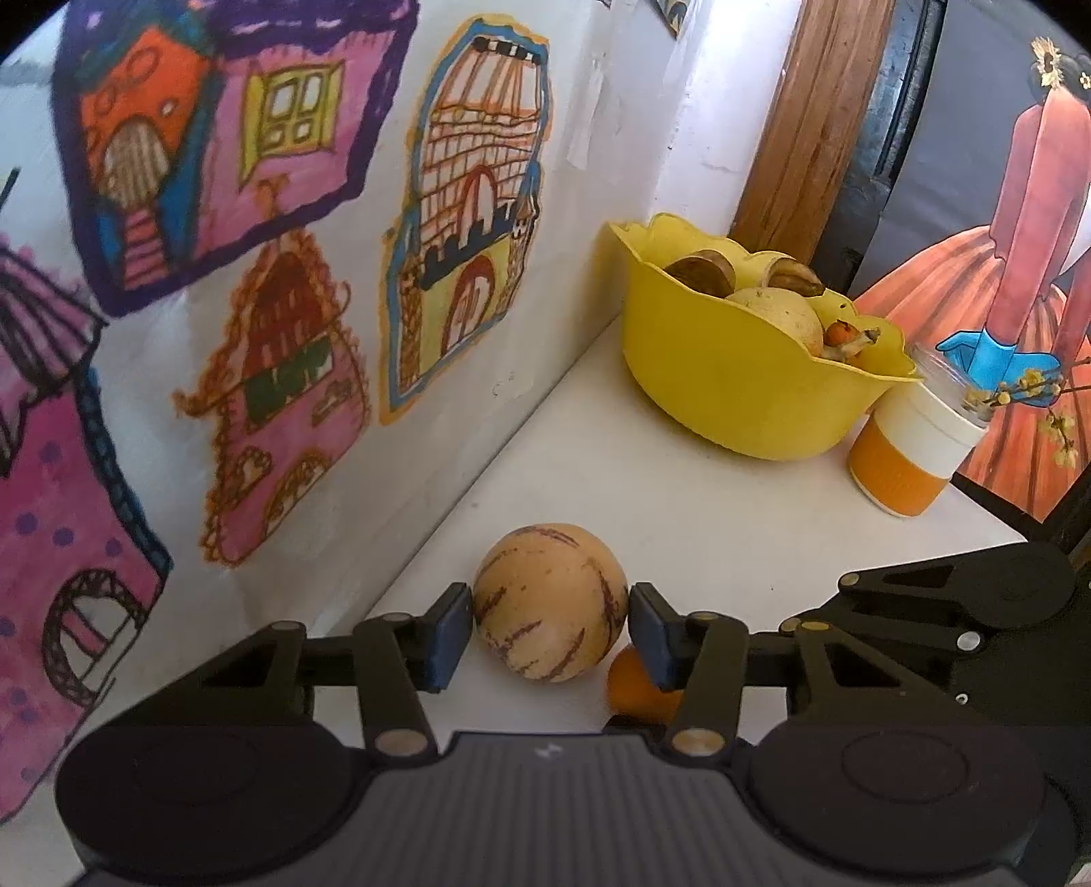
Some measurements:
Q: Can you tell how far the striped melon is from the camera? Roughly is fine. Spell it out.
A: fourteen centimetres
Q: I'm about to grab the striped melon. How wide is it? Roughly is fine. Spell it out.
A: five centimetres
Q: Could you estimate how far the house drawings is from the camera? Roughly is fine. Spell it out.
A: seven centimetres
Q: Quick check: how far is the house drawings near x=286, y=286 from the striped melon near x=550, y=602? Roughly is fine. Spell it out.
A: ten centimetres
